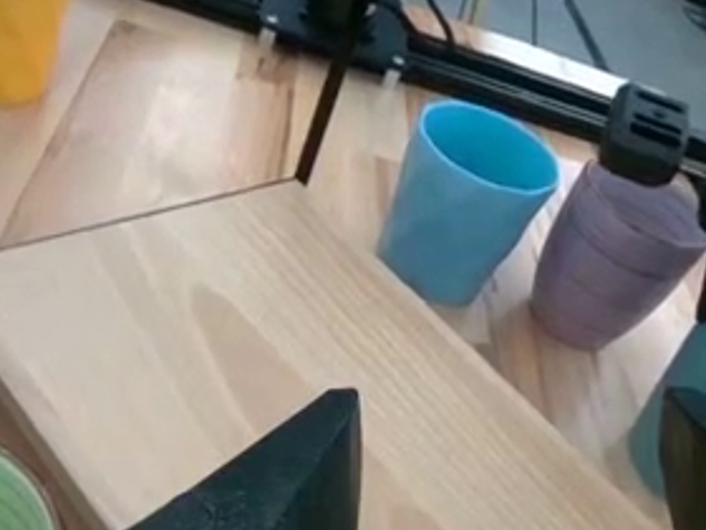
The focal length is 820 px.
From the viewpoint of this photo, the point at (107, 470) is 303 mm away.
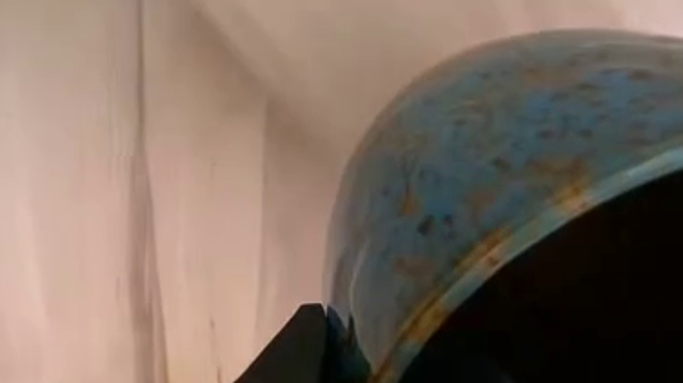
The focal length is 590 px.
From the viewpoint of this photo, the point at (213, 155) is 236 mm away.
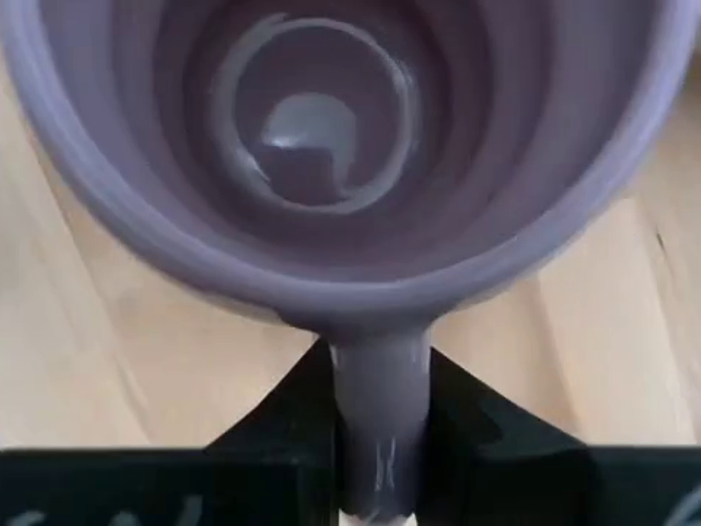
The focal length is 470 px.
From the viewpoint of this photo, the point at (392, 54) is 128 mm away.
